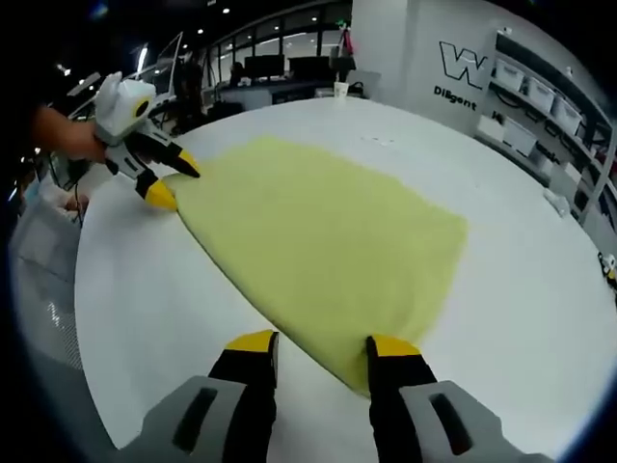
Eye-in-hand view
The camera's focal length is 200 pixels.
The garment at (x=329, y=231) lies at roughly 18 centimetres from the camera.
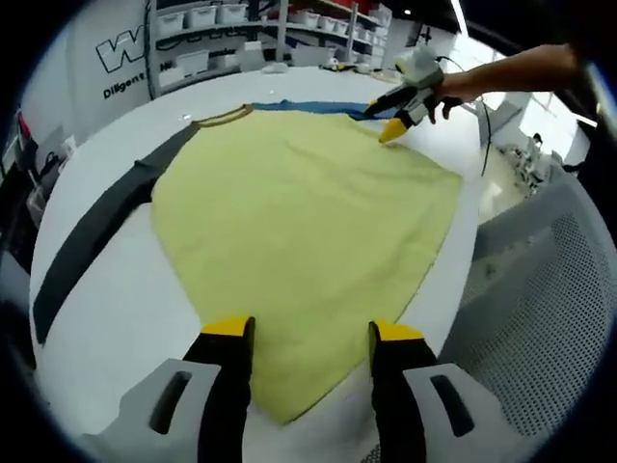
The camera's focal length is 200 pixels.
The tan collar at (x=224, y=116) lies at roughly 34 centimetres from the camera.
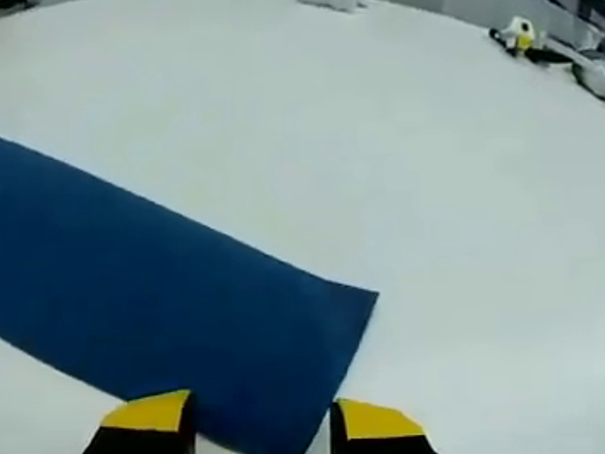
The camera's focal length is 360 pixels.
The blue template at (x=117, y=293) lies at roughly 15 centimetres from the camera.
